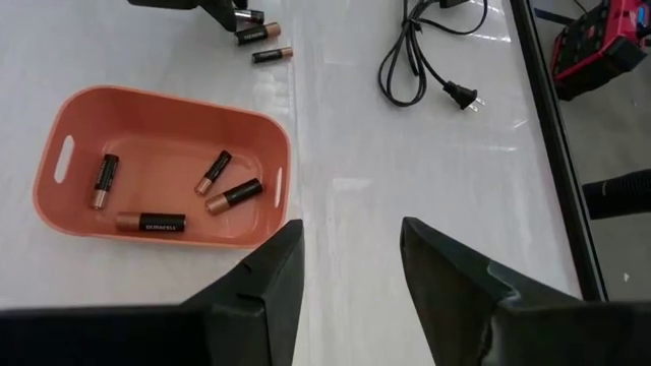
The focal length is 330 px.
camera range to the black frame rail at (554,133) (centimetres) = 43
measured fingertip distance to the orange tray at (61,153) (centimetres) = 23
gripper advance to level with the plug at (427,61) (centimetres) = 32
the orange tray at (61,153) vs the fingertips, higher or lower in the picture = higher
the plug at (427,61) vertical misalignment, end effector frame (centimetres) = 5 up
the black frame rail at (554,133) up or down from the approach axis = down
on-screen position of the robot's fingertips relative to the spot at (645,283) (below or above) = above
